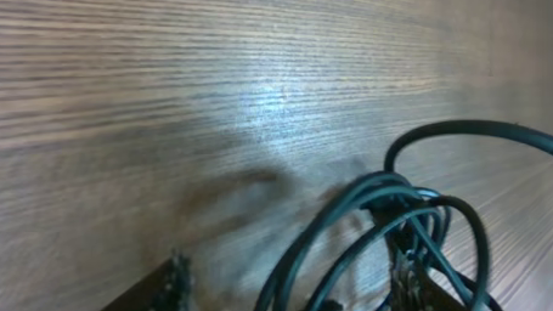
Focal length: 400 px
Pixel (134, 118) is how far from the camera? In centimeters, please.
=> It's about 16 cm away.
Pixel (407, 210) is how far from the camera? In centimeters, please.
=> It's about 19 cm away.
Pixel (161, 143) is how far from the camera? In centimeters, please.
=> It's about 16 cm away.
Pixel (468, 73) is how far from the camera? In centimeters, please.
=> It's about 35 cm away.
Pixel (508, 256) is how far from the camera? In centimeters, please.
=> It's about 45 cm away.
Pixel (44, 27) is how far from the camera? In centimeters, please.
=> It's about 13 cm away.
